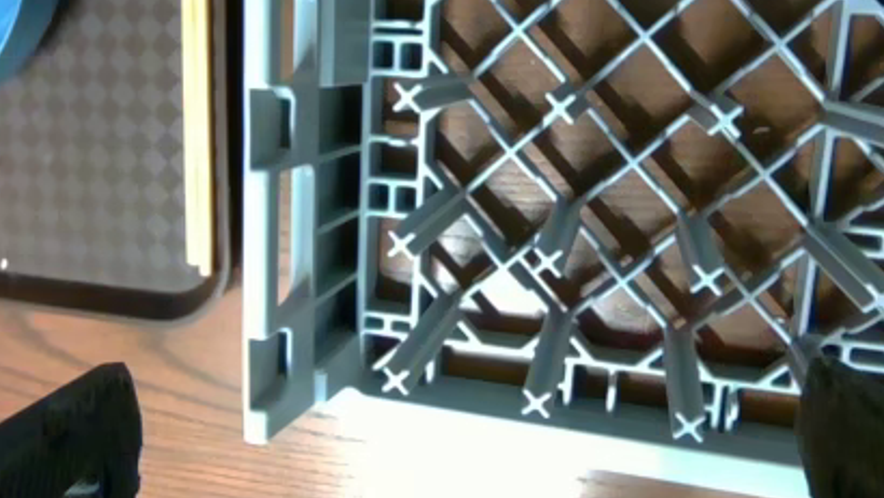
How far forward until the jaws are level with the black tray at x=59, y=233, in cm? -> 27.2 centimeters along the approach axis.
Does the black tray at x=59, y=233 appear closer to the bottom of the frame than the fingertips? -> No.
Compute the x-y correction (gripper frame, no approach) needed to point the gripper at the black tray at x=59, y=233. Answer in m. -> Move 0.240 meters left and 0.130 meters down.
